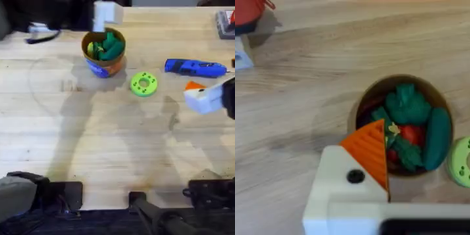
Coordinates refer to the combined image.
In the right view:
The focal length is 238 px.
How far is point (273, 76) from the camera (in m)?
0.371
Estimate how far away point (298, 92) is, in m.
0.376
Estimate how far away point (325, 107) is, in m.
0.383
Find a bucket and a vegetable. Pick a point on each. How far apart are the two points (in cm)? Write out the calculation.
Bucket: at (405, 98), depth: about 31.9 cm
Vegetable: at (439, 138), depth: about 30.8 cm
Offset in the image plane: about 6.8 cm
Depth offset = 31.9 - 30.8 = 1.1 cm
Distance = sqrt(offset in the image plane^2 + depth offset^2) = sqrt(6.8^2 + 1.1^2) = 6.9 cm
